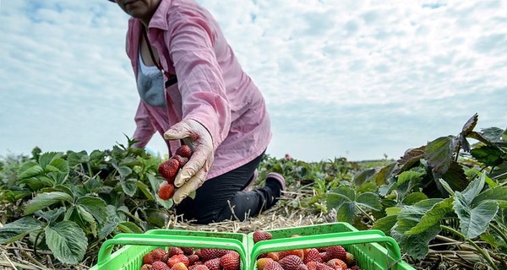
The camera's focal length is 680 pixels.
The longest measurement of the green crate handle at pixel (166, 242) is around 18.0cm.
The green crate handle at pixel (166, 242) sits 87.5cm from the camera.
